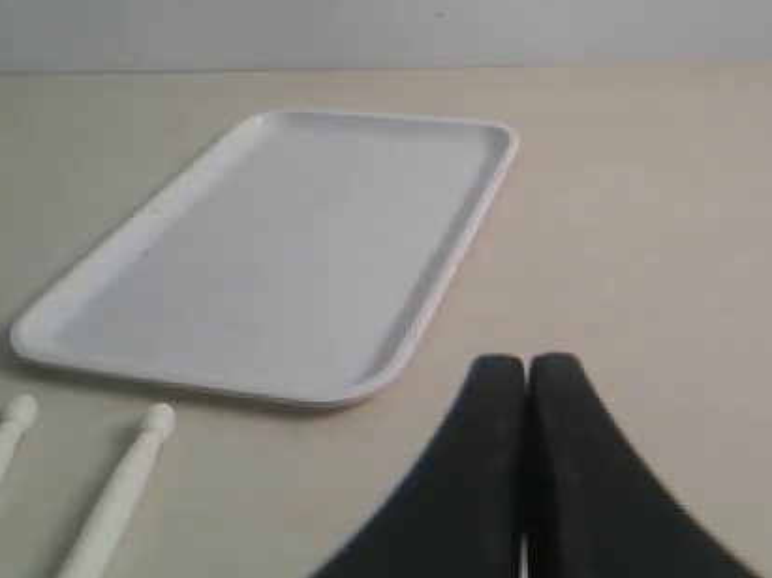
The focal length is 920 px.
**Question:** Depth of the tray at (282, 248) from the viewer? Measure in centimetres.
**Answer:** 50

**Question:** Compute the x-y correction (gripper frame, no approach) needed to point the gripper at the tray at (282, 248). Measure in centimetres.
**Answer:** 12 to the left, 14 down

